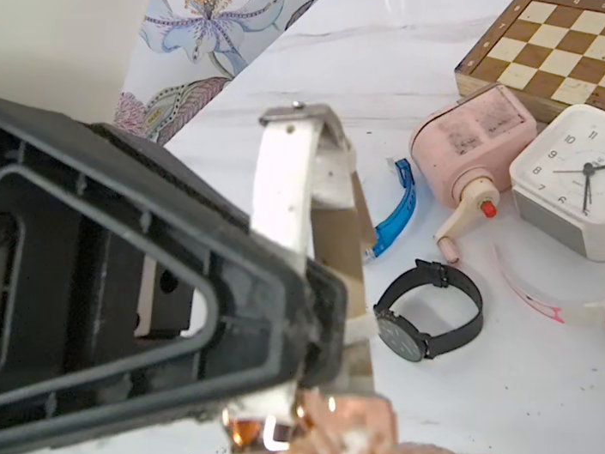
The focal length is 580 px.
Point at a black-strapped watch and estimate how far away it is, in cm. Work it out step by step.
Pixel: (398, 335)
Endpoints: (396, 279), (462, 345)
Size in the image = √((462 - 396)² + (345 - 279)²) = 93 px
Real size ≈ 6.6 cm
Depth = focal length × real size / size in the image = 580 × 6.6 / 93 = 41.2 cm
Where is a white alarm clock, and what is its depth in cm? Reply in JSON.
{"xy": [592, 177], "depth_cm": 40.1}
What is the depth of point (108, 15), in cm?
13.7
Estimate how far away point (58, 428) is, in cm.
9.6
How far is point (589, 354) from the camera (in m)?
0.364
